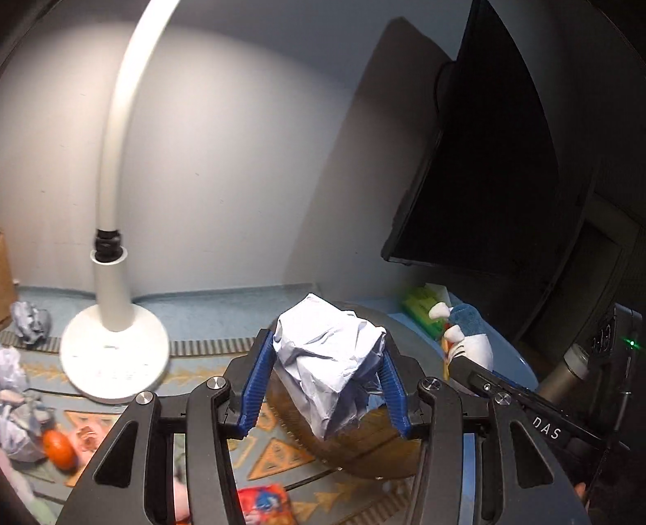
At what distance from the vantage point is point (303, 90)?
0.280 meters

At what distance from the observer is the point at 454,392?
67mm

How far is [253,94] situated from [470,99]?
311mm

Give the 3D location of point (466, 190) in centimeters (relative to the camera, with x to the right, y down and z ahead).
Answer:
(24.5, -12.6, 37.1)

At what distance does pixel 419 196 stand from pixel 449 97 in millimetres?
164

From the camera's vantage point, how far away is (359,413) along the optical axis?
99 millimetres

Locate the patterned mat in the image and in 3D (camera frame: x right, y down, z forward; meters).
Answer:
(280, 453), at (-0.045, 0.202, 0.209)

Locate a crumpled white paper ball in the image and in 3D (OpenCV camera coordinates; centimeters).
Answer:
[329,361], at (0.2, 3.7, 8.9)

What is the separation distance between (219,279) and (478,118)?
0.492m

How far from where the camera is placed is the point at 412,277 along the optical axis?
2.061 feet

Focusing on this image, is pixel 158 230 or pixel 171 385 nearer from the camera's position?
pixel 171 385

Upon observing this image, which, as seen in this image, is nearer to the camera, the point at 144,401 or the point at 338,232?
the point at 144,401

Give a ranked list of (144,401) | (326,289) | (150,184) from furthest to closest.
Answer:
1. (326,289)
2. (150,184)
3. (144,401)

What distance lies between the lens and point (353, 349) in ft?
0.294

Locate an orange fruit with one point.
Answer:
(58, 450)

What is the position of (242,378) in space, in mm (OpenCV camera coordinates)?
(-28, 40, 78)

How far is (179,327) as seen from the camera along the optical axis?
309 millimetres

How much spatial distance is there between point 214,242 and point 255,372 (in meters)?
0.295

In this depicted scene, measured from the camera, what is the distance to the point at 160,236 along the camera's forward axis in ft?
0.948

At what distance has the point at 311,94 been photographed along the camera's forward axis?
28.8 centimetres
